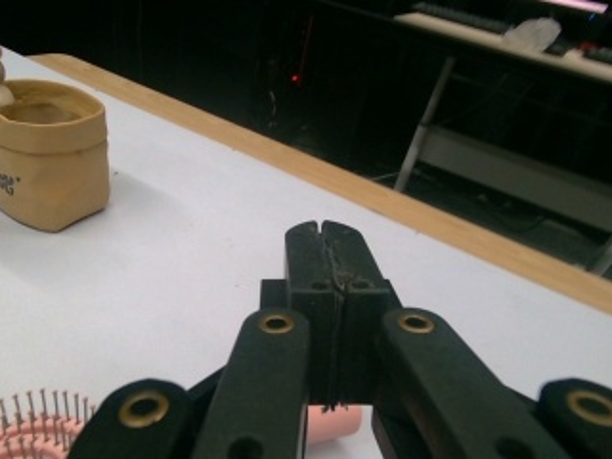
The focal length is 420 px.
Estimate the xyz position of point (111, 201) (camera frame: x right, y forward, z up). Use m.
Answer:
(-0.149, 0.311, 0.021)

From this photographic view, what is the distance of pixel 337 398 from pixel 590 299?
393 millimetres

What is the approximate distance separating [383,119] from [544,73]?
31.84 inches

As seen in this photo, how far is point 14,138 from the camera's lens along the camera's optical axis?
22.7 centimetres

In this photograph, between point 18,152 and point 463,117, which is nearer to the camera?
point 18,152

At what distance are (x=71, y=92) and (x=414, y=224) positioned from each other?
0.32 metres

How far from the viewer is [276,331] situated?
6.8cm

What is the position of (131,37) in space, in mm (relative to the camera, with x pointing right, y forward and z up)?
(-587, 1357, 645)

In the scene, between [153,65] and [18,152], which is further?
[153,65]

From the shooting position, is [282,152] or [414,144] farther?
[414,144]

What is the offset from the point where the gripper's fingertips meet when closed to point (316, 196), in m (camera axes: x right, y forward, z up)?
(0.006, 0.275, 0.038)

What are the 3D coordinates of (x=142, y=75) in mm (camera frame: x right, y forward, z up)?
(-589, 1462, 555)

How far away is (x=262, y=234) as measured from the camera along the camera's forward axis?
321 millimetres

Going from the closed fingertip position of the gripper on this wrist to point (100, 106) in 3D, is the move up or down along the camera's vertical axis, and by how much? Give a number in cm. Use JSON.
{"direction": "up", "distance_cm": 8.7}

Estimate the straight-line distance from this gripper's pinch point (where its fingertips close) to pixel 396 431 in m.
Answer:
0.05

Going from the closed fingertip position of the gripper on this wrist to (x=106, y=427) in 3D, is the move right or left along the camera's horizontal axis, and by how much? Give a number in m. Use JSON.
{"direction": "left", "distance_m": 0.028}

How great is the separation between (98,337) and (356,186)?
318 millimetres

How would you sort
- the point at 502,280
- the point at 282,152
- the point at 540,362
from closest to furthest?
1. the point at 540,362
2. the point at 502,280
3. the point at 282,152

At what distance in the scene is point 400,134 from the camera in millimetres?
1678

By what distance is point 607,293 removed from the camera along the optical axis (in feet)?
1.30

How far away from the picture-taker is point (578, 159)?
58.15 inches

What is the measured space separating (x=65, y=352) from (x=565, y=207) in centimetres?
168.7

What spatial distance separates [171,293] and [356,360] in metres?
0.20

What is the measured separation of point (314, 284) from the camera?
0.08 m

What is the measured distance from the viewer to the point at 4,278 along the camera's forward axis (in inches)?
9.00

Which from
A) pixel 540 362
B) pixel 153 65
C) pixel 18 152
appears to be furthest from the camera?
pixel 153 65

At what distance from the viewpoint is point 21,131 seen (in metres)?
0.23
